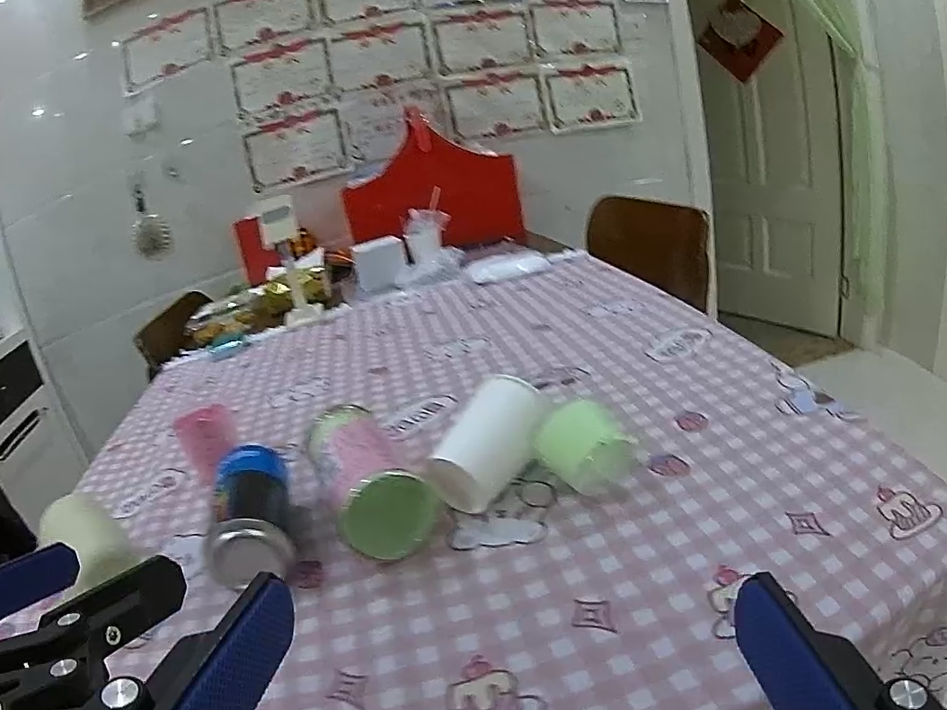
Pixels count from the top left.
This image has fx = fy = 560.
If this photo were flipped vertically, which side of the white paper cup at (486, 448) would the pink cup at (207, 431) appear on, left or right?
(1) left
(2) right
1
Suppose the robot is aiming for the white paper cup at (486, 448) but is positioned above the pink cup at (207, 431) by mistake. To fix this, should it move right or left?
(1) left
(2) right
2
